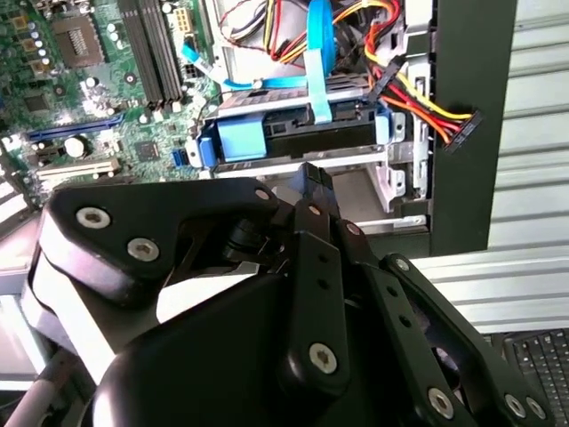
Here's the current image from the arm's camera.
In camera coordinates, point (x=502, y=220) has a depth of 40.2 cm.
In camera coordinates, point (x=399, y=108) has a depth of 19.9 cm.
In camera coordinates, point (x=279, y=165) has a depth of 22.1 cm.
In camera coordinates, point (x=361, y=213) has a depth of 24.3 cm.
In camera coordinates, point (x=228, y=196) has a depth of 10.5 cm.
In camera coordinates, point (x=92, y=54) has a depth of 32.5 cm.
